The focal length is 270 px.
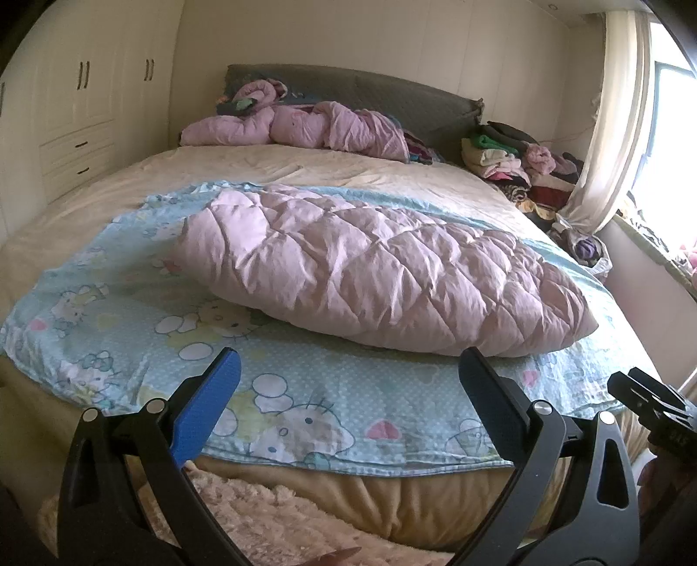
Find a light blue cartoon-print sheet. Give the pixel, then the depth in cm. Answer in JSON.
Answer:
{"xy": [304, 392], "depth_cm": 23.4}

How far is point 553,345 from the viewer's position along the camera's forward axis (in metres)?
0.28

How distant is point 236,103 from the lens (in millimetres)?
1251

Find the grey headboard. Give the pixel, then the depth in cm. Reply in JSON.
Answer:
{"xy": [392, 91], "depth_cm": 169.5}

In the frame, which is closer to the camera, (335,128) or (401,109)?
(335,128)

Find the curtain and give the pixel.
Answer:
[610,130]

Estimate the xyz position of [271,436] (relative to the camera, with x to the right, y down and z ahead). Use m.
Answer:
(-0.065, 0.135, 0.193)

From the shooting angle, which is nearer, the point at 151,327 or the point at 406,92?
the point at 151,327

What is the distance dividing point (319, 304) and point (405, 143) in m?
1.34

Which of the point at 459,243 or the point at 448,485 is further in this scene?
the point at 459,243

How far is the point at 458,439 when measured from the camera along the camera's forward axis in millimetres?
208

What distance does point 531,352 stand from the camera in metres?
0.28

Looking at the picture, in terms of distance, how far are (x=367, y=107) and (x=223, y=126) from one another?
110.3cm

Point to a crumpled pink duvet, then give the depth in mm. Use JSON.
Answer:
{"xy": [304, 127], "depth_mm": 1295}

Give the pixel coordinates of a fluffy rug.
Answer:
(261,523)

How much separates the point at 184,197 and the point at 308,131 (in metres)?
0.99

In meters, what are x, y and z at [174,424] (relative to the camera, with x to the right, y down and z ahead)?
(-0.049, 0.041, 0.055)

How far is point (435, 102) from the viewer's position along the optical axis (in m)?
1.72

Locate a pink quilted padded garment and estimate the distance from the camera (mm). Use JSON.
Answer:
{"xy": [382, 269], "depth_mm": 255}

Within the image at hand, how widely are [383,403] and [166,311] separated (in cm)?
26.9

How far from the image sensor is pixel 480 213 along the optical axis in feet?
2.84

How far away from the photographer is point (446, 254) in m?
0.31

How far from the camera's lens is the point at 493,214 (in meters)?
0.89
